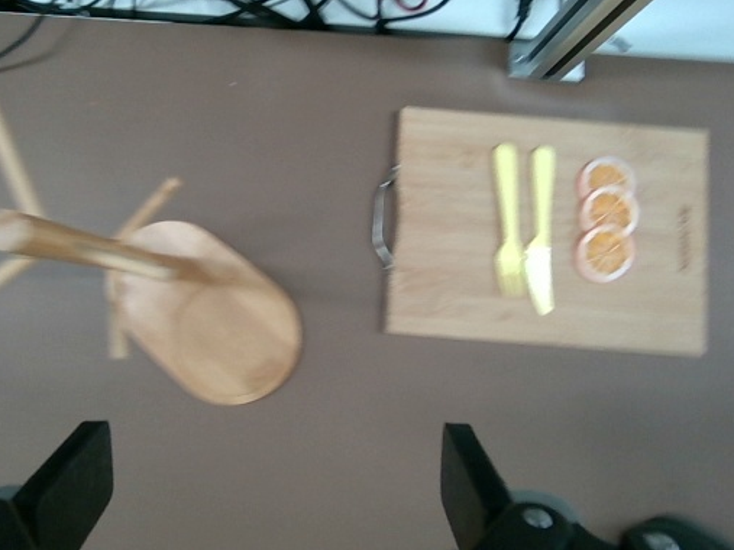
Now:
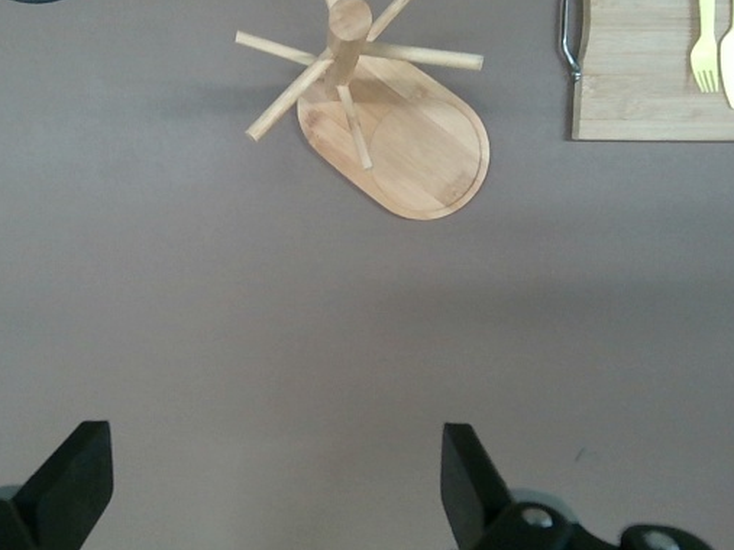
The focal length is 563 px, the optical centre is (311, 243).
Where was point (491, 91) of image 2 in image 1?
[306, 277]
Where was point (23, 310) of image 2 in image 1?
out of view
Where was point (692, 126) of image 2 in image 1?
[504, 328]
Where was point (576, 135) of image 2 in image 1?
[388, 328]
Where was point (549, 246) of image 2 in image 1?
[361, 443]
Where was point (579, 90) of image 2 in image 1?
[391, 283]
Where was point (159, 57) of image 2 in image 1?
out of view
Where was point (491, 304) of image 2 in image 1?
[297, 504]
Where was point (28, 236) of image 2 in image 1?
out of view
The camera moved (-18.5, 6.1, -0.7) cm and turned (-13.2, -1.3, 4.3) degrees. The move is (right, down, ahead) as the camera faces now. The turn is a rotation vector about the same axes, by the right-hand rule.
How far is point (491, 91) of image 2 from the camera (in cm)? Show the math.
In image 1: (306, 277)
Lens distortion: small
With the camera's turn undone = (306, 277) rotated by (13.2, 1.3, -4.3) degrees = (317, 146)
Disparity in x = 317 - 491 = -174 px
Pixels from centre = 317 - 311 = 6 px
Depth = (focal length · move right - pixels from centre · move ahead) / disparity = (563 · (-18.5) - 6 · (-0.7)) / (-174) = (-10415.5 - (-4.2)) / (-174) = -10411.3 / (-174) = 59.8 cm
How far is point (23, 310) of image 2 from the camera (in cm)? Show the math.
In image 1: out of view, so can't triangulate
Depth ≈ 63.3 cm
